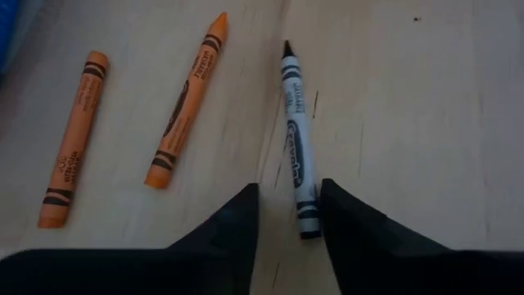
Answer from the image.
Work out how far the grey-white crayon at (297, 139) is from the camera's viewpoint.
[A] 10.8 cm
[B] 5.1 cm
A
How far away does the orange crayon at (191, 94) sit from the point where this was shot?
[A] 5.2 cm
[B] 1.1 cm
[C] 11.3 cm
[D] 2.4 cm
C
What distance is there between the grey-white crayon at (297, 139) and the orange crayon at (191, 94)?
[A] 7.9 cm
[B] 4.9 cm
B
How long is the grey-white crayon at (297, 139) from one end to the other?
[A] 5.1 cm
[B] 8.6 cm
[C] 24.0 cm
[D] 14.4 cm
B
